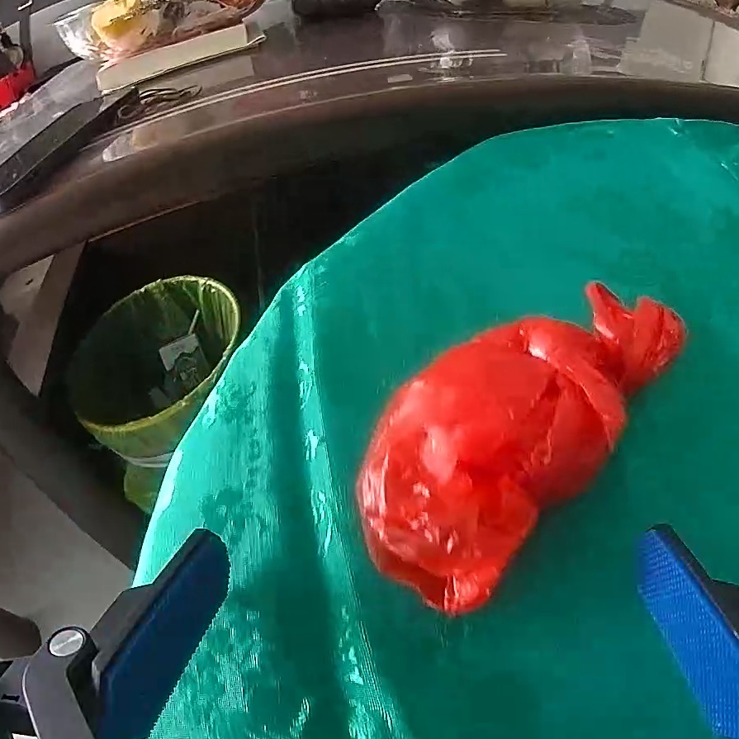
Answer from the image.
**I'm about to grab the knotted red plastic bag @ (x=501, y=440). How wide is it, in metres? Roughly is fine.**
To fit around the knotted red plastic bag @ (x=501, y=440), the fingers should spread 0.05m.

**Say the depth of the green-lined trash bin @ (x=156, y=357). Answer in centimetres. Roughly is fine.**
The green-lined trash bin @ (x=156, y=357) appears at a camera distance of 57cm.

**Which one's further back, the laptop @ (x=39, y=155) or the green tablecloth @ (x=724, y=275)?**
Comparing the green tablecloth @ (x=724, y=275) and the laptop @ (x=39, y=155), the more distant object is the laptop.

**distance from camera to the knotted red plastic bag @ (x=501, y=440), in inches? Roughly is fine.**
The camera is separated from the knotted red plastic bag @ (x=501, y=440) by 4in.

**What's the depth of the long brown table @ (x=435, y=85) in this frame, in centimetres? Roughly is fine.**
The distance between the lens and the long brown table @ (x=435, y=85) is 26cm.

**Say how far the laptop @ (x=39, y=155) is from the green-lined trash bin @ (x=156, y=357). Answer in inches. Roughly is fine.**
The real-world distance between the laptop @ (x=39, y=155) and the green-lined trash bin @ (x=156, y=357) is approximately 14in.

